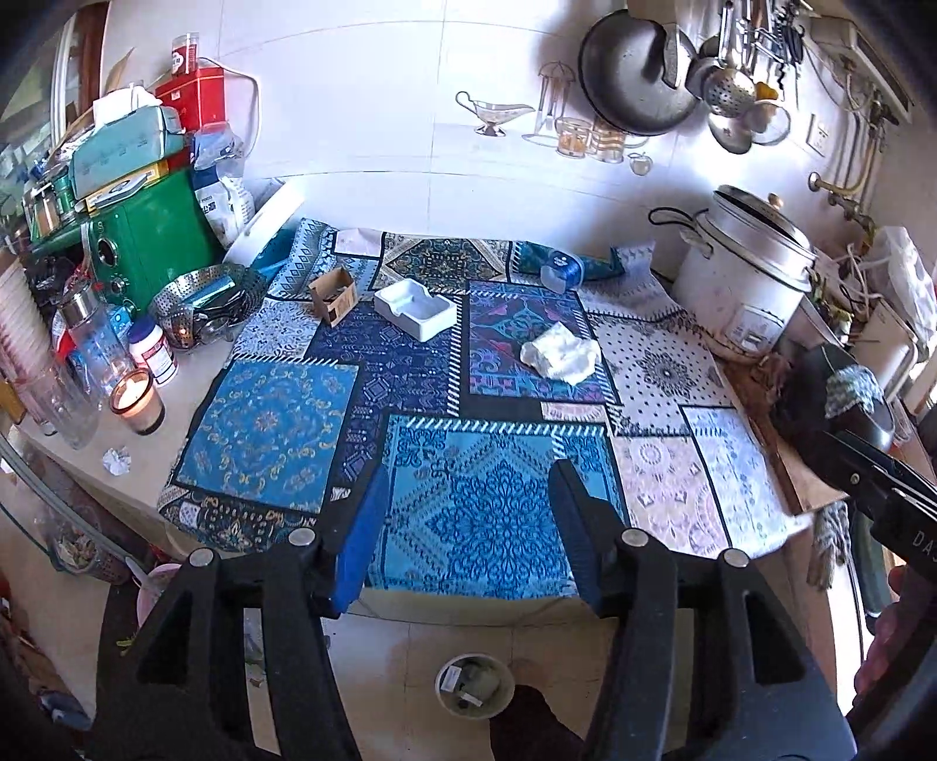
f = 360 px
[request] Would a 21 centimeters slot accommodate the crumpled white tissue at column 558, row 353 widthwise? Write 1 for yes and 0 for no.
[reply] 1
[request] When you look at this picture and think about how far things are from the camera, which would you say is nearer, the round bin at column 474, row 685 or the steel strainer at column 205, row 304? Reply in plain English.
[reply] Of the round bin at column 474, row 685 and the steel strainer at column 205, row 304, the one in front from the camera's view is the steel strainer.
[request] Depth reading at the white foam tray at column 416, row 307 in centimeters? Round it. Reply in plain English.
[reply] The image puts the white foam tray at column 416, row 307 at a depth of 52 centimeters.
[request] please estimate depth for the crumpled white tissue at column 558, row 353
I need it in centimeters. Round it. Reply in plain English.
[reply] In camera coordinates, the crumpled white tissue at column 558, row 353 has a depth of 46 centimeters.
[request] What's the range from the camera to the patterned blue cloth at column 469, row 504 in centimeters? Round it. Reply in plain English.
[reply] The depth at the patterned blue cloth at column 469, row 504 is 32 centimeters.
